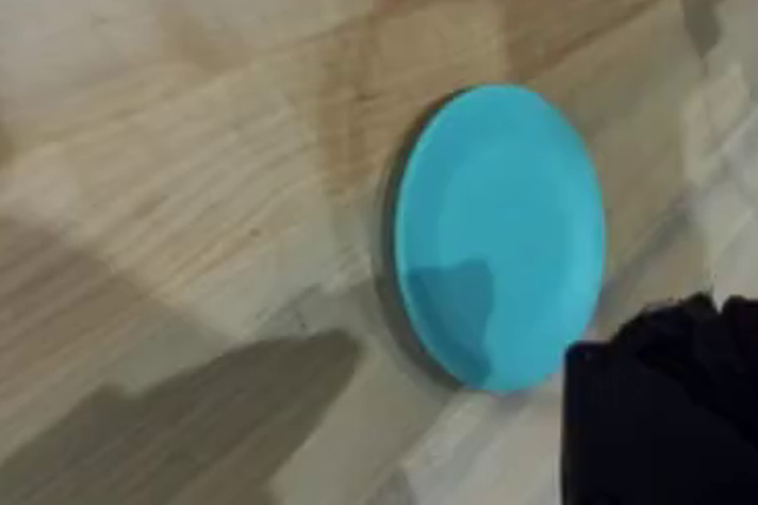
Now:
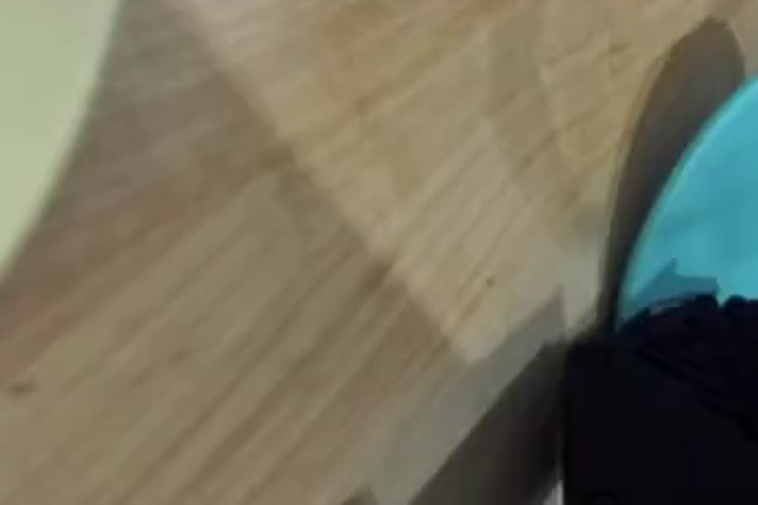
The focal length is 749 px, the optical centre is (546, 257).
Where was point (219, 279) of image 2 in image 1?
[27, 188]
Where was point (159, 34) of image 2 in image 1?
out of view
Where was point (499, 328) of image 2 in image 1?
[273, 267]
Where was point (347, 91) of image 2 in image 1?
[109, 105]
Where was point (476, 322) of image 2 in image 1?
[246, 257]
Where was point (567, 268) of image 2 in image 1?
[347, 240]
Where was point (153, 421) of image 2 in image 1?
out of view
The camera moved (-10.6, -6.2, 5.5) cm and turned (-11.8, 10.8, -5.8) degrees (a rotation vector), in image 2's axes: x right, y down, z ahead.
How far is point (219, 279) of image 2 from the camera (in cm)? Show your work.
In image 1: (27, 188)
Lens distortion: small
With the camera's turn undone = (27, 188) rotated by (11.8, -10.8, 5.8) degrees = (-235, -75)
Parallax in x = -235 - 219 = -454 px
Pixels from centre = -235 - 546 = -781 px
Depth = (focal length · move right - pixels from centre · move ahead) / parallax = (749 · (-10.6) - (-781) · 5.5) / (-454) = (-7939.4 - (-4295.5)) / (-454) = -3643.9 / (-454) = 8.0 cm
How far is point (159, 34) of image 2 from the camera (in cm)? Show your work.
In image 1: out of view, so can't triangulate
Estimated depth ≈ 6.9 cm
